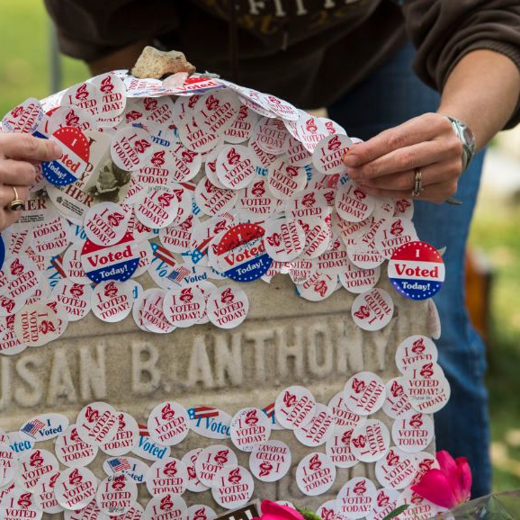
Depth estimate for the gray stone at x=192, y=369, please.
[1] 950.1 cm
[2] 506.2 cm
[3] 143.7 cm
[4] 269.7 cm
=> [3]
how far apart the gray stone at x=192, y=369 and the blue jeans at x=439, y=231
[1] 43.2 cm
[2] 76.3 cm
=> [1]
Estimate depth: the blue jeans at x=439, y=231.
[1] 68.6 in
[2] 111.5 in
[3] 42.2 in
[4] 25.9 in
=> [1]
